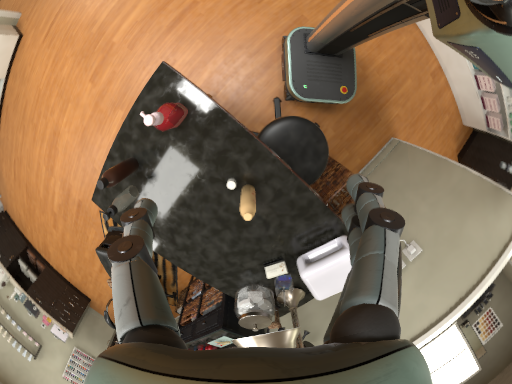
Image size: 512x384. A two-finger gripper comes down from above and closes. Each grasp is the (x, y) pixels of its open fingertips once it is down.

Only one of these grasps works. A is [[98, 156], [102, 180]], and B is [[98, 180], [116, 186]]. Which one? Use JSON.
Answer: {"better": "B", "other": "finger_hits_object"}

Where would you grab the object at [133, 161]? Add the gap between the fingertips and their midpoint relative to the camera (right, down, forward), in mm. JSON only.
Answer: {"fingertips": [[103, 170], [112, 188]], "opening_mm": 58, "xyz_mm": [-415, -34, 438]}

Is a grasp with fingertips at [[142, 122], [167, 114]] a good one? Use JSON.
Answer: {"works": true}

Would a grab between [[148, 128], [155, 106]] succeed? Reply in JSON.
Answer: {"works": true}

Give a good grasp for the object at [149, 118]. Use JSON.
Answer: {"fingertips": [[150, 127], [154, 108]]}

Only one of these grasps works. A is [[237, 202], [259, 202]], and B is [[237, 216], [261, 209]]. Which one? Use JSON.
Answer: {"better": "B", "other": "slips"}

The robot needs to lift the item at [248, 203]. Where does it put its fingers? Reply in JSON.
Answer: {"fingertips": [[232, 209], [263, 207]]}

